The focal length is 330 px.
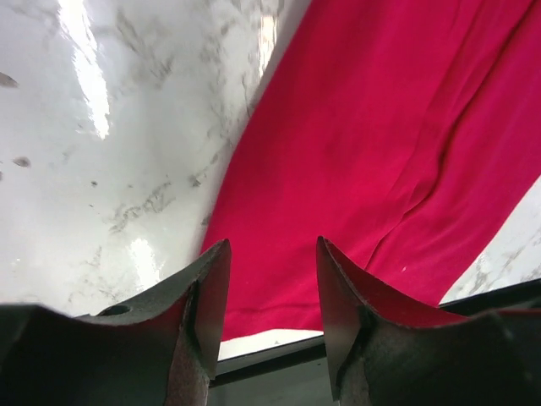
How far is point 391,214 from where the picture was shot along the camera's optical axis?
8.35 inches

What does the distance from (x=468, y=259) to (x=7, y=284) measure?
0.312 metres

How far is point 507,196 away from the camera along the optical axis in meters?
0.241

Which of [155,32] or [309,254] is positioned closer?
[155,32]

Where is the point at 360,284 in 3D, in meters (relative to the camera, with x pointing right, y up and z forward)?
(0.024, -0.023, 0.093)

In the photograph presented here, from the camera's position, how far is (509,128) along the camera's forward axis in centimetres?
20.2

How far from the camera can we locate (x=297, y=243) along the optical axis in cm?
20.5

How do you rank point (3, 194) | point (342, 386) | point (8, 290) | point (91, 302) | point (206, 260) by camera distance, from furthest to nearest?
point (91, 302) > point (8, 290) > point (3, 194) > point (206, 260) > point (342, 386)

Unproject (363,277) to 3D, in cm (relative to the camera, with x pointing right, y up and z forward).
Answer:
(2.6, -2.2, 9.9)

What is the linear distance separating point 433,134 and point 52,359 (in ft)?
0.639

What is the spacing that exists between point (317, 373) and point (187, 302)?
0.277 metres

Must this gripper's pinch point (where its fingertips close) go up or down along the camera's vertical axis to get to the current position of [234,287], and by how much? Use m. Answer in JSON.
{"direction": "down", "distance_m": 0.034}

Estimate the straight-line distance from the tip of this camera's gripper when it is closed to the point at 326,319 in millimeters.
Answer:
43

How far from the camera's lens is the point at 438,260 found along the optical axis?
258 mm

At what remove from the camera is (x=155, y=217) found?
0.169 metres

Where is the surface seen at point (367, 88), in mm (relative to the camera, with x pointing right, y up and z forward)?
(43, 55, 156)

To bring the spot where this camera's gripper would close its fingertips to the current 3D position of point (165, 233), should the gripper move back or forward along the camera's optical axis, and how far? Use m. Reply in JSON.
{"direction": "forward", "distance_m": 0.027}

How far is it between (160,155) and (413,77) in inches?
4.96

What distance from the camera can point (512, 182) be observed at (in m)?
0.233

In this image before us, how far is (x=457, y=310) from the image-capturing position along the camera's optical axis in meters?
0.328

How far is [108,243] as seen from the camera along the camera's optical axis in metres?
0.169

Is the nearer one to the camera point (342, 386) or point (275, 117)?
point (342, 386)

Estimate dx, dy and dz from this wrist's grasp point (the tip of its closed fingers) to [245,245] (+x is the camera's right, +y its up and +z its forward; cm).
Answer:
(-1.6, -0.6, 4.6)

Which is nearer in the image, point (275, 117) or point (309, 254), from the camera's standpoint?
point (275, 117)

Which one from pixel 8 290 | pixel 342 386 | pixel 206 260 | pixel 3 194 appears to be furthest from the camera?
pixel 8 290

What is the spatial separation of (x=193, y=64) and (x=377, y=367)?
12.5cm

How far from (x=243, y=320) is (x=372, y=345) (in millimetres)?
182
